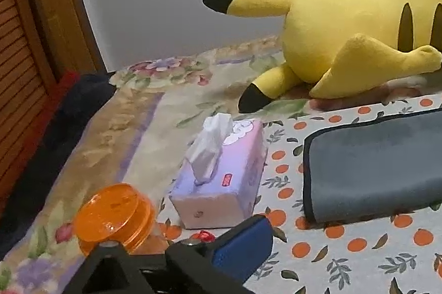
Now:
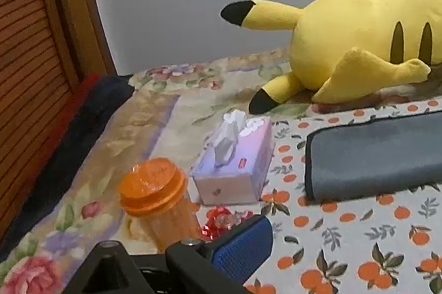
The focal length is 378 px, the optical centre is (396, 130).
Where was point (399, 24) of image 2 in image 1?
[407, 6]
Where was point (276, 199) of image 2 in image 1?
[270, 220]
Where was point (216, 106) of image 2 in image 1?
[203, 104]
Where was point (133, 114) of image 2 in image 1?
[112, 117]
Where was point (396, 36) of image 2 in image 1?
[404, 20]
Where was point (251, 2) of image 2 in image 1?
out of view
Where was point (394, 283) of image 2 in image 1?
out of view
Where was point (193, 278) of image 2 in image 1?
on the gripper
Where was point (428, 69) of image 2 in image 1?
out of view
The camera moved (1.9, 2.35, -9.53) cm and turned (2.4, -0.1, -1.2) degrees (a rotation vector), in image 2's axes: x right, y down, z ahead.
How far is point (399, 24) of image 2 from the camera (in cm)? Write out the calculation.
Match in image 1: (407, 6)
Lens distortion: too large to triangulate
Estimated depth ≈ 75.6 cm
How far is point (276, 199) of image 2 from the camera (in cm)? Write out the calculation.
Match in image 1: (270, 220)
Lens distortion: too large to triangulate
Estimated depth ≈ 50.8 cm
